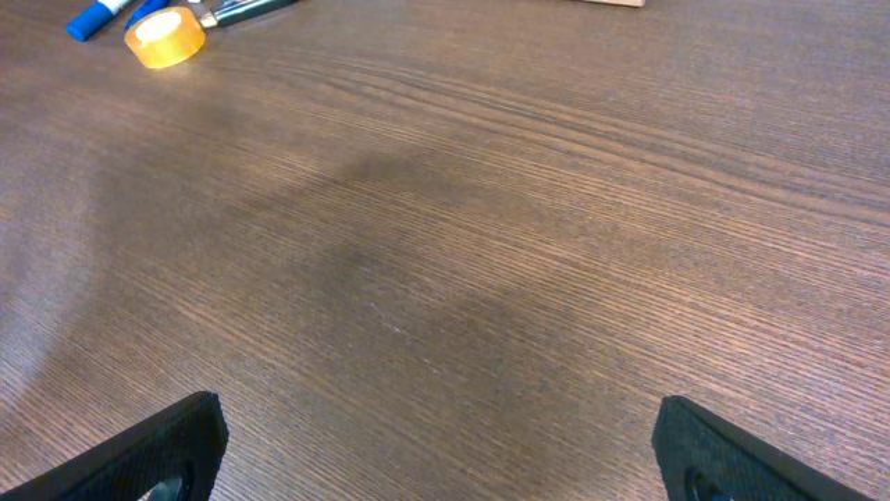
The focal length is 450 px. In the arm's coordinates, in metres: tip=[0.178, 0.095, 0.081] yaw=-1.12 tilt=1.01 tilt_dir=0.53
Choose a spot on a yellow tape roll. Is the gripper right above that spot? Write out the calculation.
Yellow tape roll: pixel (164, 39)
Going straight down, the gripper lands at: (473, 471)
Gap right in the picture ≈ -0.232 m
Gap up in the picture ≈ 0.304 m
Picture right, in the arm's axes = (cos(yaw), sin(yaw)) = (cos(-1.12), sin(-1.12)) = (0.436, -0.900)
Picture up, in the arm's axes = (-sin(yaw), cos(yaw)) = (0.900, 0.436)
Move = gap right × picture right + gap up × picture up = -0.232 × (0.436, -0.900) + 0.304 × (0.900, 0.436) = (0.172, 0.341) m
Target = tip + move = (0.178, 0.095) + (0.172, 0.341) = (0.350, 0.436) m
Distance to move = √(0.172² + 0.341²) = 0.382 m
Lined up (within 0.02 m)? 0.382 ≥ 0.02, so no
